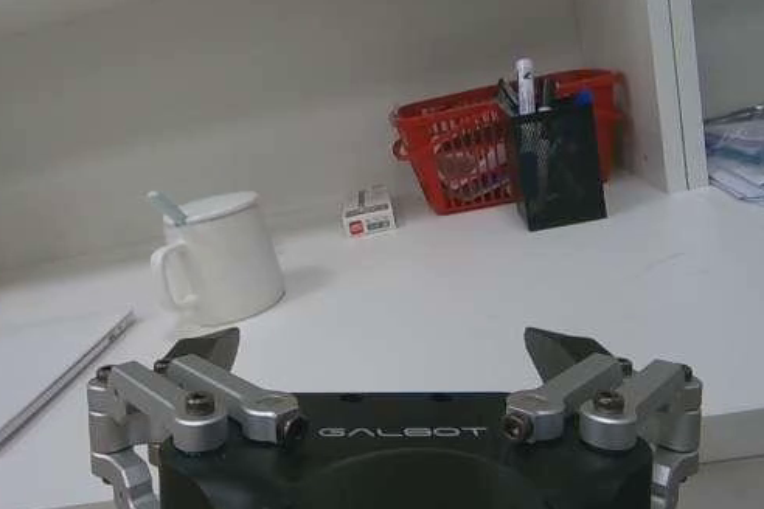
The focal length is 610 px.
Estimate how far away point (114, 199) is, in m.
0.88
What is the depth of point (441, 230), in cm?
63.4
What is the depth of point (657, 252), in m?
0.46
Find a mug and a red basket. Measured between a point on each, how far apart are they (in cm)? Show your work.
Mug: pixel (216, 269), depth: about 49.9 cm
Red basket: pixel (454, 140), depth: about 64.3 cm
Difference in the image plane: about 24.8 cm
Depth difference = 64.3 - 49.9 = 14.4 cm
Total distance = sqrt(difference in the image plane^2 + depth difference^2) = sqrt(24.8^2 + 14.4^2) = 28.7 cm
